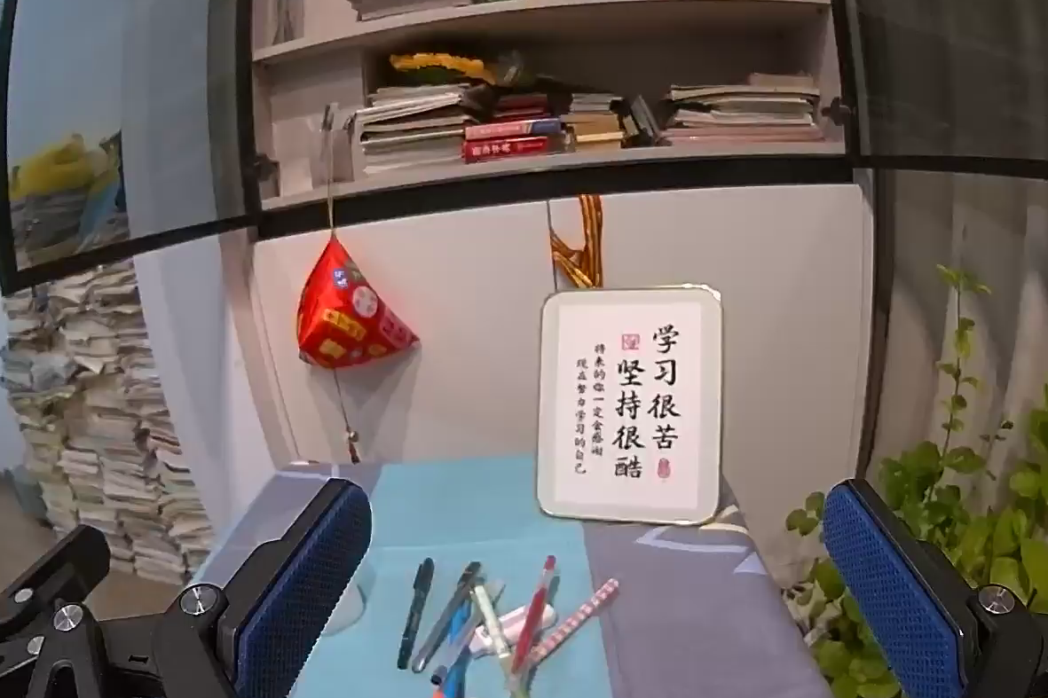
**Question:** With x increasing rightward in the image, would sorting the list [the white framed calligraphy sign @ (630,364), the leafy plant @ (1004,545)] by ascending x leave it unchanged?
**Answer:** yes

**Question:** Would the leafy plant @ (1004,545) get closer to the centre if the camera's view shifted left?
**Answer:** no

